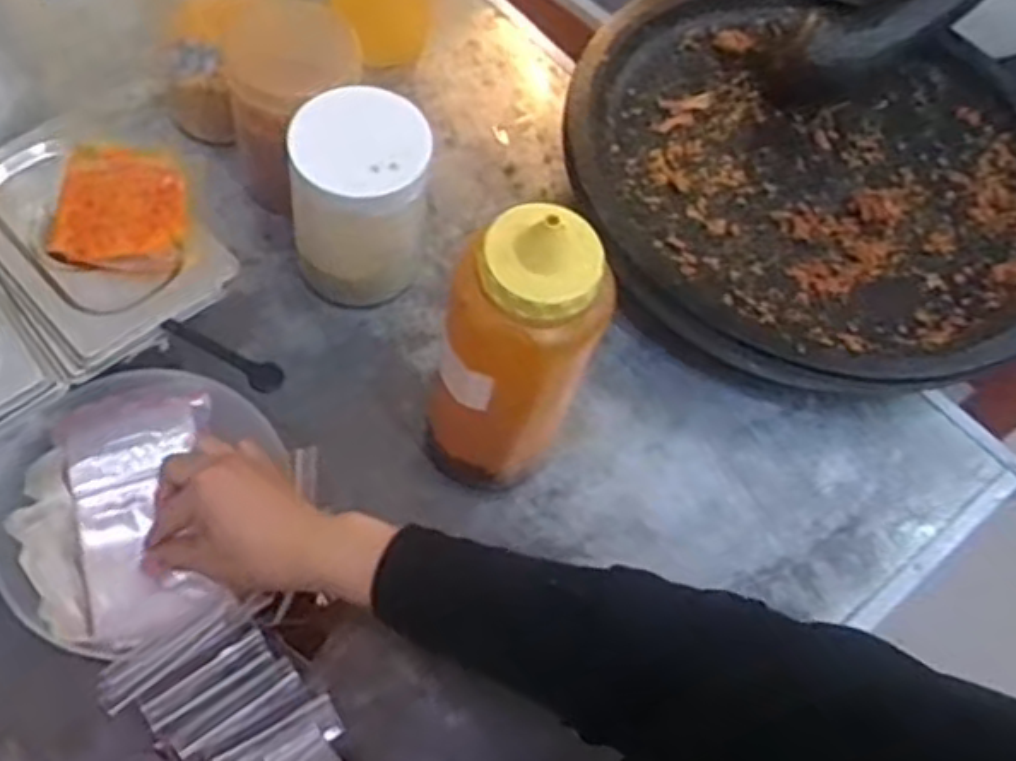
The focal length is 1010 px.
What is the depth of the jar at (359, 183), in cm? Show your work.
Opposite edges: (359, 84), (359, 307)
Real size ≈ 15.1 cm
Size in pixels = 307 − 84 = 223 px
Distance from the camera = focal length × real size / size in pixels = 1010 × 15.1 / 223 = 68.4 cm
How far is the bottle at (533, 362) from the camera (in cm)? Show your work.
Opposite edges: (573, 211), (448, 475)
Real size ≈ 16.6 cm
Size in pixels = √((573 − 448)² + (475 − 211)²) = 292 px
Distance from the camera = focal length × real size / size in pixels = 1010 × 16.6 / 292 = 57.4 cm
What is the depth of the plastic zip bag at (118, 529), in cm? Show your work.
Opposite edges: (128, 394), (148, 639)
Real size ≈ 14.2 cm
Size in pixels = √((148 − 128)² + (639 − 394)²) = 246 px
Distance from the camera = focal length × real size / size in pixels = 1010 × 14.2 / 246 = 58.3 cm
